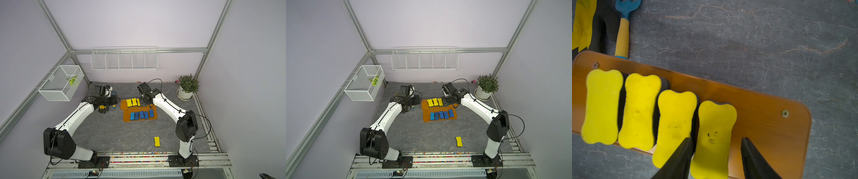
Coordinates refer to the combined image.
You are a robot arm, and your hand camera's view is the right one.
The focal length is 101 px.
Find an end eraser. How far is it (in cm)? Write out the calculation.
Location: (716, 118)
Opposite edges: (696, 138), (730, 143)
Apparent size = √((730 - 696)² + (143 - 138)²) = 34 px
Physical size ≈ 3.2 cm
Distance = focal length · physical size / apparent size = 101 · 3.2 / 34 = 9.5 cm
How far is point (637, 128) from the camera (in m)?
0.100
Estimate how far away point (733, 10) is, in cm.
27.5
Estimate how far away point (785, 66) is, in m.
0.263
